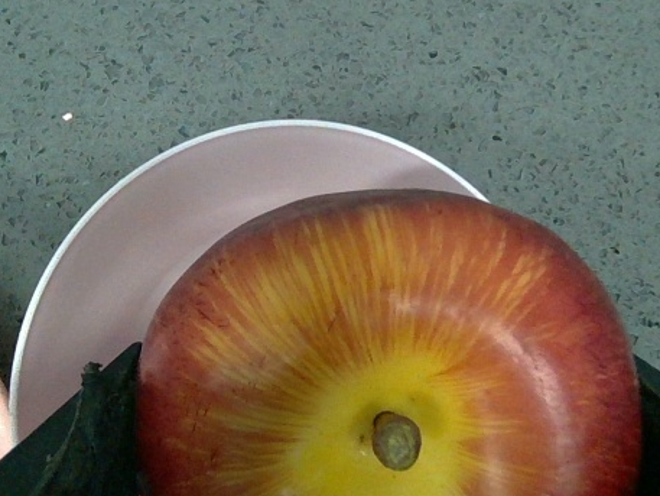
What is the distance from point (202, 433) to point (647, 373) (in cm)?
6.7

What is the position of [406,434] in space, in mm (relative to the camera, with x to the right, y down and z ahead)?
(9, 22, 69)

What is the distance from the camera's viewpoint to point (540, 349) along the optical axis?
0.072m

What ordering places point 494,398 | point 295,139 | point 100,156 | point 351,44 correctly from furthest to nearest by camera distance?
point 351,44
point 100,156
point 295,139
point 494,398

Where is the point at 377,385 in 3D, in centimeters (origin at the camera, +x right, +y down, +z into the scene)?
(0.6, 1.7, 7.2)

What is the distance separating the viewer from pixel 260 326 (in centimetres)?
7.2

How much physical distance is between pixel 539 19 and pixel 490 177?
0.068m

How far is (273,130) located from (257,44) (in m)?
0.073

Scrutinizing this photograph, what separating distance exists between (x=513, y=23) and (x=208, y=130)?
0.378ft

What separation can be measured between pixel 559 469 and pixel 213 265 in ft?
0.167

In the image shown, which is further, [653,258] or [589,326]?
[653,258]

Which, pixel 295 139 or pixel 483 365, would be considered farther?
pixel 295 139

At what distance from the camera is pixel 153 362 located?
3.02 inches

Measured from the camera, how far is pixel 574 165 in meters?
0.193

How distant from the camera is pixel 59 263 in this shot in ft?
0.392

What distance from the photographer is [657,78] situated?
20.8 cm

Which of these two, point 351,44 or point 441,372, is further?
point 351,44

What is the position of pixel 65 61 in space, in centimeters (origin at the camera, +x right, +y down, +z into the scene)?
(-8.4, -6.0, 18.2)

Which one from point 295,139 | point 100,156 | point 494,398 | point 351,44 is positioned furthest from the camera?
point 351,44

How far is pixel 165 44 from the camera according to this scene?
18.8cm

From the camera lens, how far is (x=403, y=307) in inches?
2.83

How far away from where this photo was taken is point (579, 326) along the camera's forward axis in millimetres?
75

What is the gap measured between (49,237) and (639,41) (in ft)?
0.693
